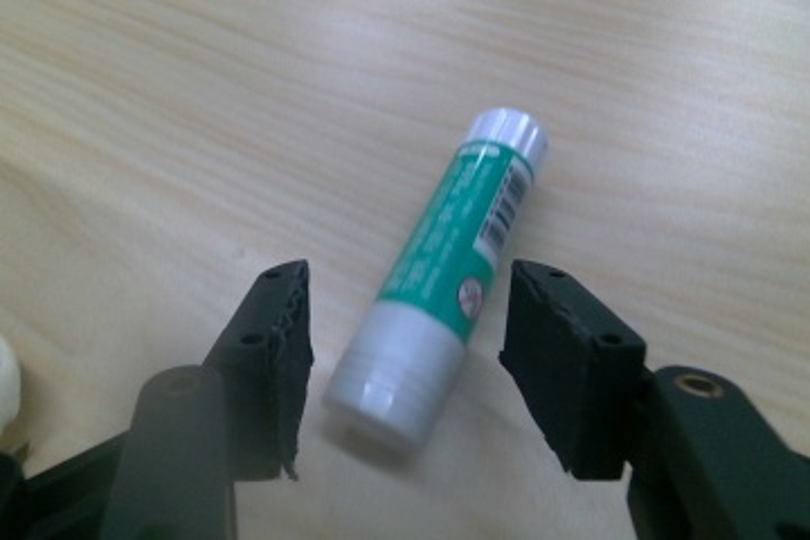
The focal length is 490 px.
Planning a pinch grasp: is the green-and-white glue stick narrower than the 5.2cm finger gap?
Yes
How far does the camera sit from the green-and-white glue stick? (in cm)
12.0
